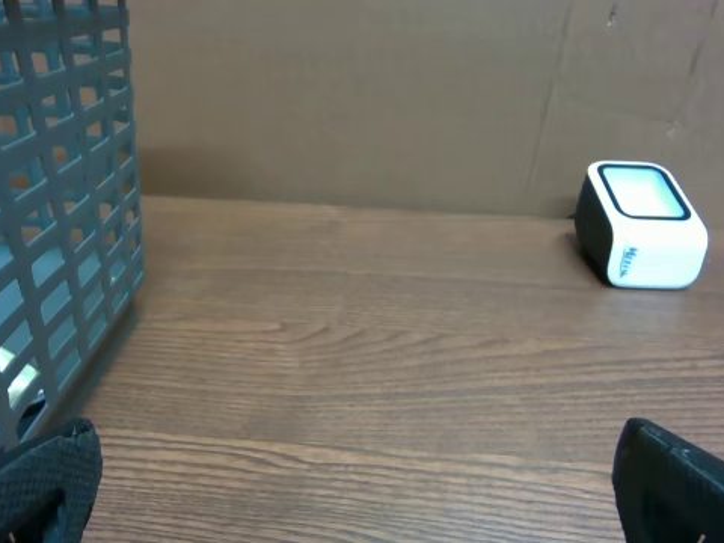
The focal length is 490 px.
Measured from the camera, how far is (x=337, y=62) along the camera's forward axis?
1.803 ft

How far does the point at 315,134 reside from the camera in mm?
592

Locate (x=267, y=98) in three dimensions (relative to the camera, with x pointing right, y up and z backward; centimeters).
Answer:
(-11.2, 20.4, -57.5)

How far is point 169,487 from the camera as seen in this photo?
269 millimetres

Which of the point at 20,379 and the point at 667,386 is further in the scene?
the point at 667,386

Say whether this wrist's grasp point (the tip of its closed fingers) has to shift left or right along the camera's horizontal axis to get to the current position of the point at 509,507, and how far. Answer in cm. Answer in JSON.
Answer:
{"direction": "right", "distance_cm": 8.4}

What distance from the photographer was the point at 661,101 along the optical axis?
1.796 feet

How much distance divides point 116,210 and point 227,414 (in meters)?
0.150

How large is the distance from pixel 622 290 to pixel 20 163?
0.483m

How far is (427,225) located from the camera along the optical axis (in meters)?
0.581

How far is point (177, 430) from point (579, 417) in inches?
10.40

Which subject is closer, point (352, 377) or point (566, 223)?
point (352, 377)

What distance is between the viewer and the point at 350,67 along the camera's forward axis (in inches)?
21.70

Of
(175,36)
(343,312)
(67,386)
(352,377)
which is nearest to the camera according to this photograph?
(67,386)

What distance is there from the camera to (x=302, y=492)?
0.891 feet

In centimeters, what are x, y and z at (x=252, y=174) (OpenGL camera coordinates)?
(-14.0, 12.4, -62.3)

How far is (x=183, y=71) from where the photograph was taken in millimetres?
566

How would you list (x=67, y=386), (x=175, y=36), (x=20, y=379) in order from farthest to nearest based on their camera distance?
(x=175, y=36)
(x=67, y=386)
(x=20, y=379)

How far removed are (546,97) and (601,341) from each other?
29.4cm

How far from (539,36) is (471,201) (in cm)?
19.5

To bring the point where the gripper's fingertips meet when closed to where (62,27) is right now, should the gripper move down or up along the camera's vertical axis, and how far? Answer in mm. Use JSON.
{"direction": "up", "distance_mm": 147}

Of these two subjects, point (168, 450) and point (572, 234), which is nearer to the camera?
point (168, 450)

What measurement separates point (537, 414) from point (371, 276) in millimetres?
203

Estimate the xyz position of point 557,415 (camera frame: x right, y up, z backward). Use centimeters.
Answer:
(13.1, -9.7, -33.1)

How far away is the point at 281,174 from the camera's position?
620mm

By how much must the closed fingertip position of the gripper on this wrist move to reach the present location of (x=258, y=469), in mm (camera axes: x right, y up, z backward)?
(-57, -82, -188)

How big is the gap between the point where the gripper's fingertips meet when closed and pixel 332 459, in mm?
212
